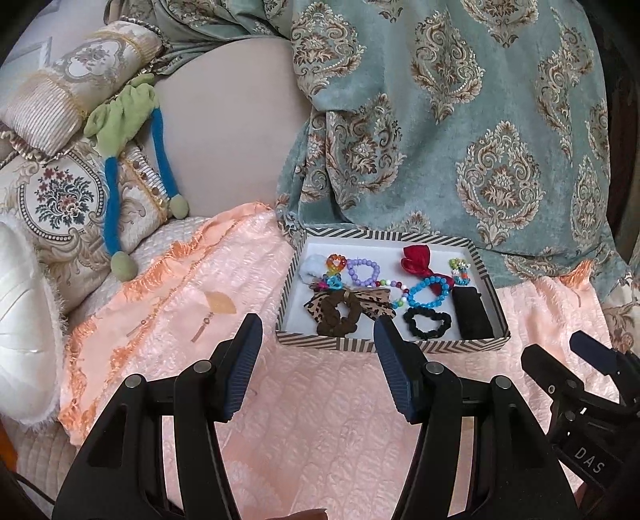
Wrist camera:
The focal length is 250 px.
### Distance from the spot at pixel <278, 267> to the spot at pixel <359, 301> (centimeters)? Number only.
16.8

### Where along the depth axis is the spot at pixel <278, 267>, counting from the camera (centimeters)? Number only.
44.1

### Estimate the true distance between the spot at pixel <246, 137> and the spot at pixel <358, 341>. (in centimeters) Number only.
52.7

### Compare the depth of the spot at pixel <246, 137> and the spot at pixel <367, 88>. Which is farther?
spot at pixel <246, 137>

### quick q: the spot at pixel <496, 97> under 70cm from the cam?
Yes

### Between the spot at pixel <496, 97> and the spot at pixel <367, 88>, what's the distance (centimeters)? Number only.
28.4

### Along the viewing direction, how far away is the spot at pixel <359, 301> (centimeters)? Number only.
34.6

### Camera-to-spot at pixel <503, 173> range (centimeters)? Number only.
37.2

